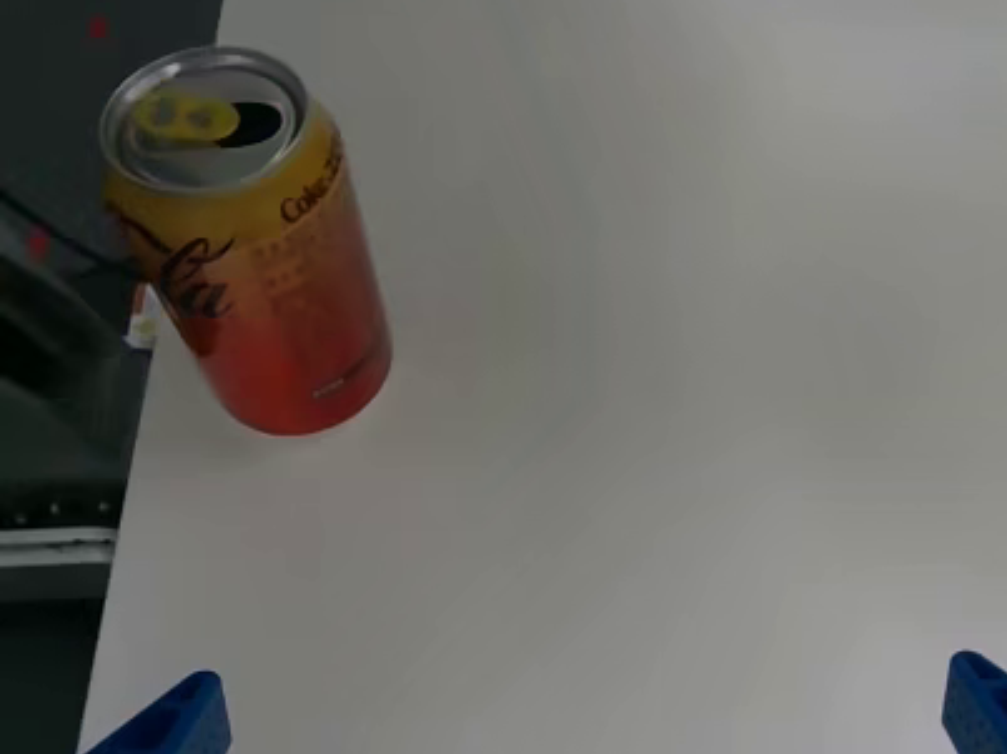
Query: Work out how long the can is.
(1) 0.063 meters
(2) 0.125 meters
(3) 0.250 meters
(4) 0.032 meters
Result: 2
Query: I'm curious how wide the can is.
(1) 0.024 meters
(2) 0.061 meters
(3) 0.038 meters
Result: 2
